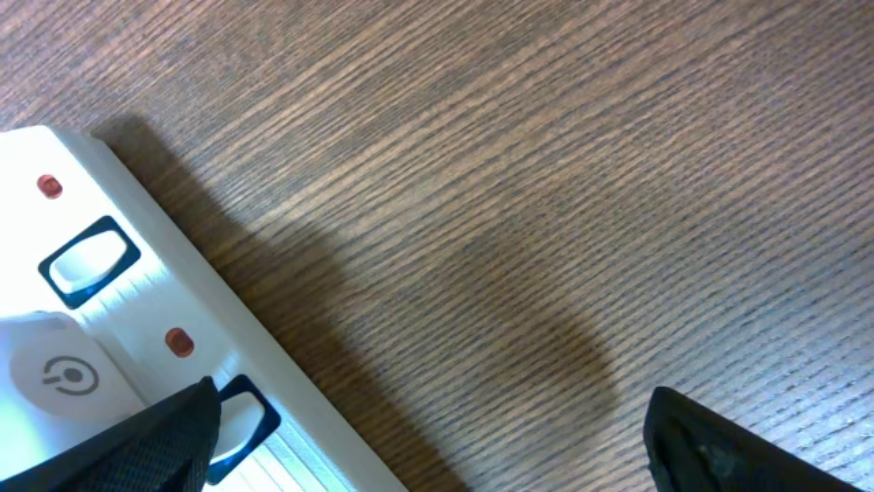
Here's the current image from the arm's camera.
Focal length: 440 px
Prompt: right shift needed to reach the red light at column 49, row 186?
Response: No.

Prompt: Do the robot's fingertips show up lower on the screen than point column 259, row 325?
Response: Yes.

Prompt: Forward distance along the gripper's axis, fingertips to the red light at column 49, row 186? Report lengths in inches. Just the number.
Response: 1.3

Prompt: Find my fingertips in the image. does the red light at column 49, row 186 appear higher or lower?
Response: Higher.

